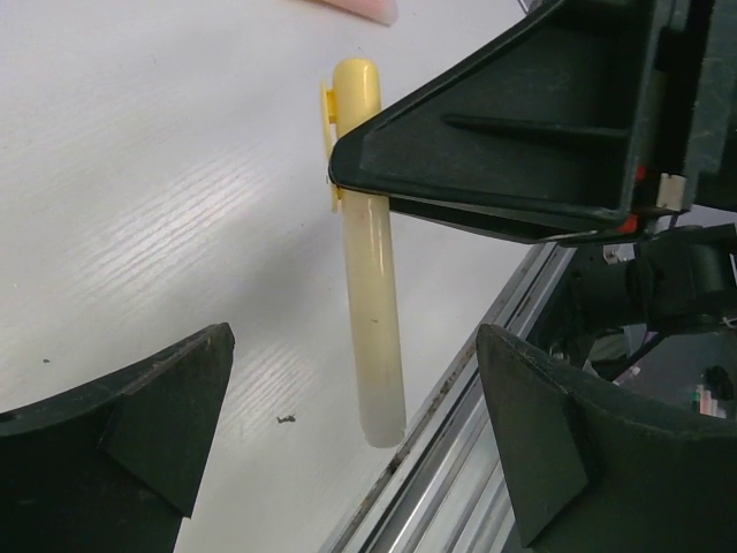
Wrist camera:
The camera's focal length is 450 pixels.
claw tip to the pale yellow pen at (374, 324) distance (cm)	1.8
